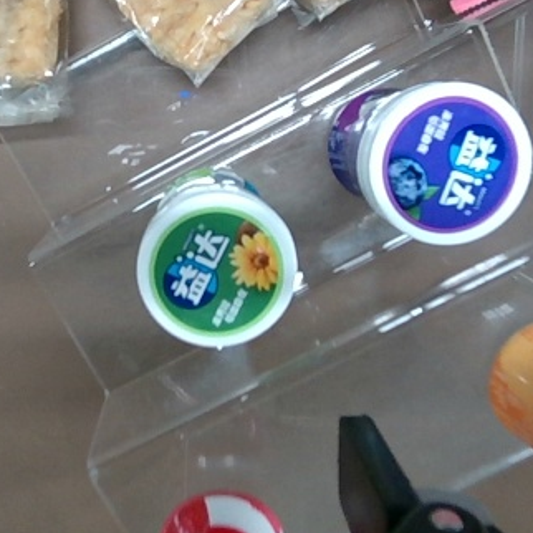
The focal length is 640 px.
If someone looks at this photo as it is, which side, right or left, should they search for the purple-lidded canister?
right
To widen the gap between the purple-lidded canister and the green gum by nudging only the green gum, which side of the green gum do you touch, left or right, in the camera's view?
right
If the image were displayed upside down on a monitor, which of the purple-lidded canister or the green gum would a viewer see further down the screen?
the purple-lidded canister
